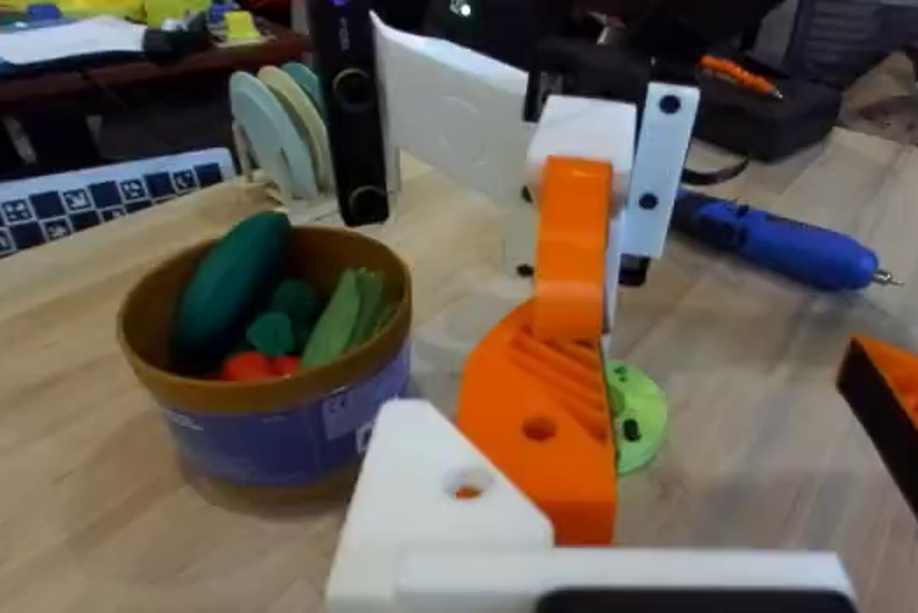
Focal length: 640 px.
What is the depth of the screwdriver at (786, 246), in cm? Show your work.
True size ~ 4.4 cm
Edges: (778, 271), (795, 221)
Size in the image = sqrt((795 - 778)**2 + (271 - 221)**2) = 53 px
Depth = focal length * true size / size in the image = 640 * 4.4 / 53 = 53.1 cm
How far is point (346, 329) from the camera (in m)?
0.324
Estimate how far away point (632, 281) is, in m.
0.289
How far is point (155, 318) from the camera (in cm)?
32.7
